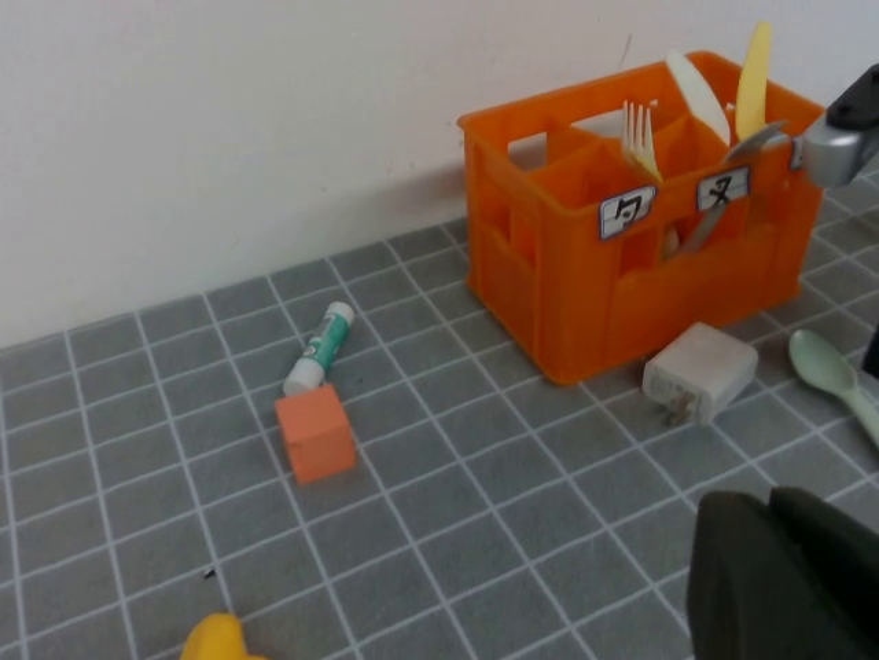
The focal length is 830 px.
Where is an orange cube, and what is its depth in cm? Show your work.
Location: (316, 426)
Endpoints: (304, 393), (330, 475)
Size in pixels = sqrt((330 - 304)^2 + (475 - 393)^2) = 86 px
Real size: about 5.1 cm
Depth = focal length * real size / size in pixels = 830 * 5.1 / 86 = 49.2 cm
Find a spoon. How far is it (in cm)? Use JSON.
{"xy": [819, 363], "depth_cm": 52.1}
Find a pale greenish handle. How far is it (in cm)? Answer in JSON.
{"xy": [865, 411], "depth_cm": 48.3}
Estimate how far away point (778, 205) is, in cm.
52.6
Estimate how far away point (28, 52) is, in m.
0.51
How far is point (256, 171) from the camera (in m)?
0.61
